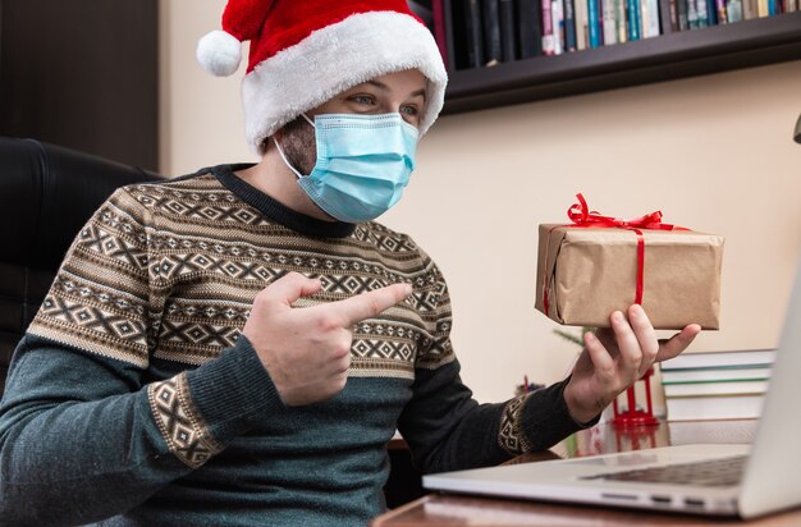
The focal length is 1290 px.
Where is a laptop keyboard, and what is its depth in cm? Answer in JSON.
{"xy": [685, 473], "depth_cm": 107.4}
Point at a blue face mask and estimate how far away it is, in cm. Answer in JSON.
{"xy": [358, 164], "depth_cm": 162.5}
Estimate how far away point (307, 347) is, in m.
1.251
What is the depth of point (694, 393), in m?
2.003
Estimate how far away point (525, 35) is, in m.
2.263
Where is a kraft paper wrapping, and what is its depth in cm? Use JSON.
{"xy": [614, 271], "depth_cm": 139.9}
